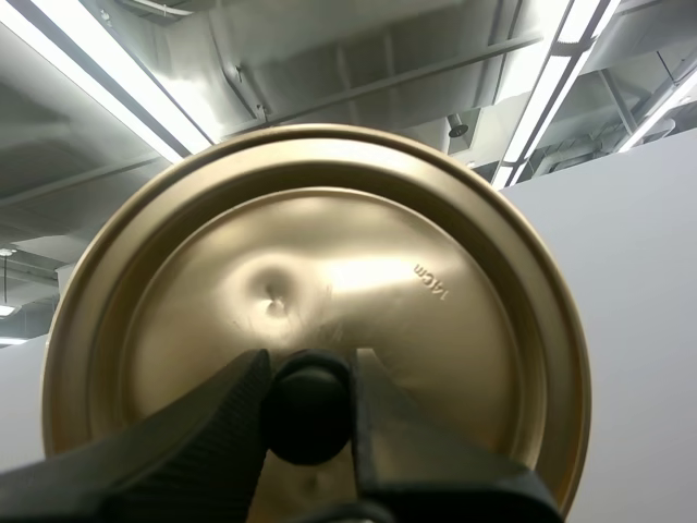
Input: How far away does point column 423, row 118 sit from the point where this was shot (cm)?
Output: Roughly 256.9 cm
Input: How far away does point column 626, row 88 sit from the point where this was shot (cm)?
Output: Roughly 371.6 cm
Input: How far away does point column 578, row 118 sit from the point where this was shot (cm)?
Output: Roughly 403.7 cm
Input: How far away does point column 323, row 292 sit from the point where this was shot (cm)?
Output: Roughly 15.0 cm
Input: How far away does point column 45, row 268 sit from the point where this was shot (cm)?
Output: Roughly 426.0 cm
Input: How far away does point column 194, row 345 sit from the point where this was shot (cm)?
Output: Roughly 14.8 cm
